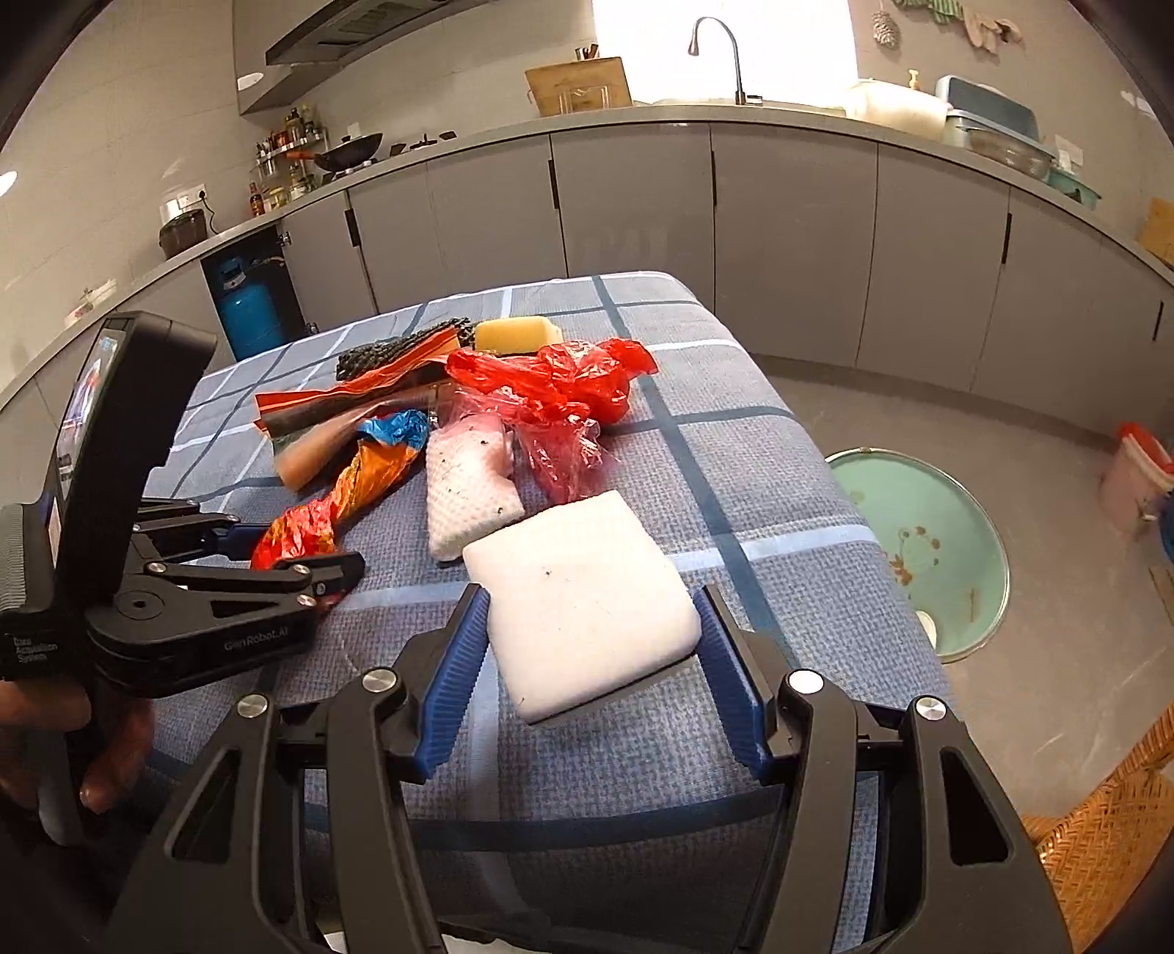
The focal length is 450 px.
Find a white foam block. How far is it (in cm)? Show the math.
Location: (588, 607)
Edges: (490, 638), (670, 561)
Size in pixels = √((670 - 490)² + (638 - 561)²) = 196 px
Real size ≈ 5.2 cm
Depth = focal length · real size / size in pixels = 450 · 5.2 / 196 = 11.9 cm
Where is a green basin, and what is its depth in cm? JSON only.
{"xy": [947, 558], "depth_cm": 34.0}
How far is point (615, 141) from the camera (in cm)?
91.2
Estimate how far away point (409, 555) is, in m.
0.20
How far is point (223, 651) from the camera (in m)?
0.09
